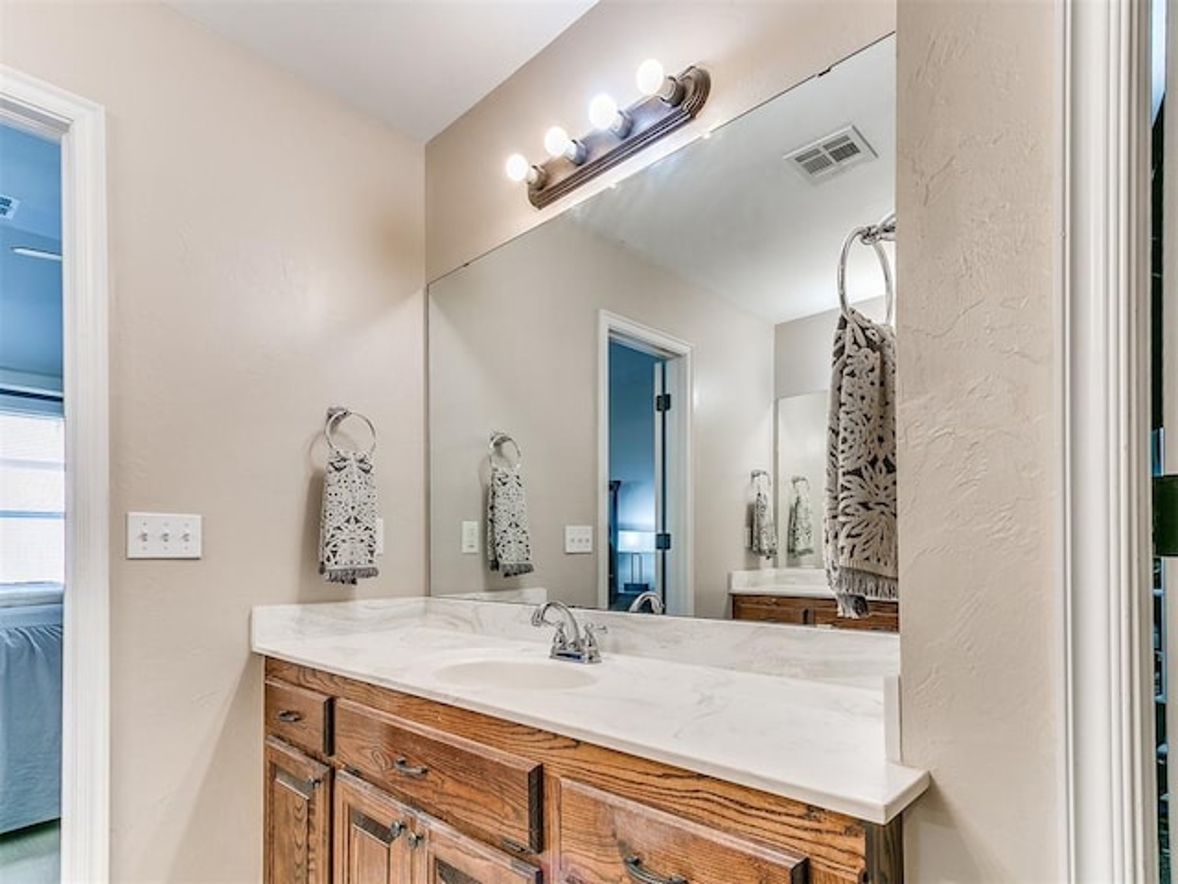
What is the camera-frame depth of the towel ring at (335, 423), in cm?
208.6
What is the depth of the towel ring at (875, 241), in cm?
126.3
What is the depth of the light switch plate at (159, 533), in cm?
172.6
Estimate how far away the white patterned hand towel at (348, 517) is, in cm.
198.5
